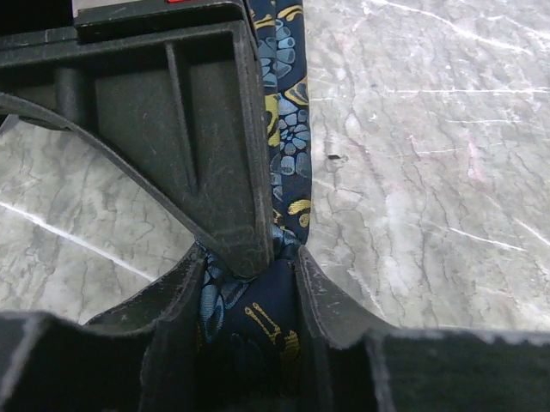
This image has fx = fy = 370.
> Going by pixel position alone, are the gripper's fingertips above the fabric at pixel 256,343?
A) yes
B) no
A
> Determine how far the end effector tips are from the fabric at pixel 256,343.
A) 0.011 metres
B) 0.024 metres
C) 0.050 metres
C
